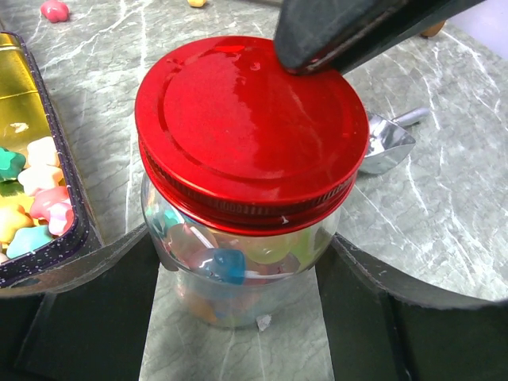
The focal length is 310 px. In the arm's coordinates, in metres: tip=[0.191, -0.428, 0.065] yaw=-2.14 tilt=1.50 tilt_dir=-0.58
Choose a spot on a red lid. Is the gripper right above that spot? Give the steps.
Red lid: pixel (252, 147)
Going straight down, the gripper lands at: (240, 229)
Gap right in the image: about -0.007 m, ignoring height (the point only appears right of the landing spot because of the viewpoint)
Gap up in the image: about -0.020 m, ignoring height (the point only appears above the landing spot because of the viewpoint)
Image right, in the arm's axes = (cos(yaw), sin(yaw)) = (cos(-2.14), sin(-2.14)) = (-0.539, -0.842)
Image up, in the arm's axes = (-sin(yaw), cos(yaw)) = (0.842, -0.539)
Move = gap right * image right + gap up * image up = -0.007 * (-0.539, -0.842) + (-0.020) * (0.842, -0.539) = (-0.013, 0.017) m
New position = tip + move = (0.191, -0.428) + (-0.013, 0.017) = (0.178, -0.411) m
Distance to move = sqrt((-0.013)^2 + 0.017^2) = 0.021 m
Lined up (within 0.02 m)? 0.021 >= 0.02, so no
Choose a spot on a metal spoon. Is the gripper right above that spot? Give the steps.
Metal spoon: pixel (392, 143)
Going straight down, the gripper lands at: (240, 229)
Gap right in the image: about 0.114 m
Gap up in the image: about 0.096 m
Image right, in the arm's axes = (cos(yaw), sin(yaw)) = (cos(-2.14), sin(-2.14)) = (-0.539, -0.842)
Image up, in the arm's axes = (-sin(yaw), cos(yaw)) = (0.842, -0.539)
Move = gap right * image right + gap up * image up = 0.114 * (-0.539, -0.842) + 0.096 * (0.842, -0.539) = (0.019, -0.148) m
New position = tip + move = (0.191, -0.428) + (0.019, -0.148) = (0.210, -0.576) m
Distance to move = sqrt(0.019^2 + (-0.148)^2) = 0.149 m
Lined up (within 0.02 m)? 0.149 >= 0.02, so no
